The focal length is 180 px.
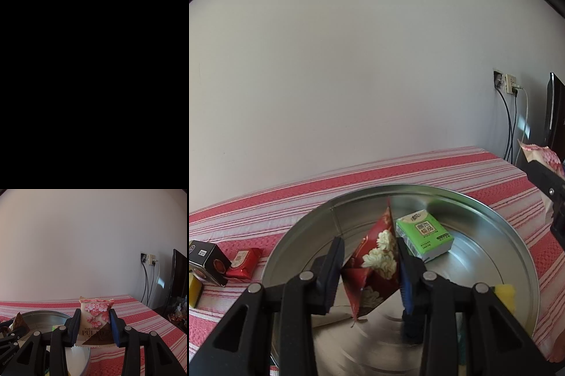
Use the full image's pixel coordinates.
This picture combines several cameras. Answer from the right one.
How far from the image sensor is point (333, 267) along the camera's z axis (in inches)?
3.29

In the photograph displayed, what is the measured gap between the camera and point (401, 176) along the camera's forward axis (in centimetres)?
40.1

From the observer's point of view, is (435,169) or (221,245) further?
(435,169)

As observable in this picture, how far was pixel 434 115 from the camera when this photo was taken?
0.468m

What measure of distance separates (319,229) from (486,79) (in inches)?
26.71

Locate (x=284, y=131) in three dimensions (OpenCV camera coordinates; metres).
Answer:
(-0.221, -0.141, 0.370)

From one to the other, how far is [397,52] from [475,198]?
0.390m

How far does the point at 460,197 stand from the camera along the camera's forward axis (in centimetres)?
21.5

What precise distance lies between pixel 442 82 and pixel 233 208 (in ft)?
2.189

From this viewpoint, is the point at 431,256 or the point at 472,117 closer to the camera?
the point at 431,256

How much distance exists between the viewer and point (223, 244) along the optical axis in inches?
9.33

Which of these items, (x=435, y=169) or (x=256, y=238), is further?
(x=435, y=169)

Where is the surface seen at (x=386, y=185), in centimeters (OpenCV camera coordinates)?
(1.3, -0.3, 24.3)

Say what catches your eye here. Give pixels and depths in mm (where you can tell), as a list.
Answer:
- red snack packet (376, 269): 86 mm
- yellow sponge (504, 295)
- red striped tablecloth (315, 188): 389 mm
- green tissue pack (423, 234): 203 mm
- small red packet (242, 263): 174 mm
- black box (206, 262)

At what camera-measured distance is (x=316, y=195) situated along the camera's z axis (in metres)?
0.362

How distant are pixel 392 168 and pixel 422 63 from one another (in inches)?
12.06

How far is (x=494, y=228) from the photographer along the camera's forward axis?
0.581 ft

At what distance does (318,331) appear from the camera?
12.9 cm
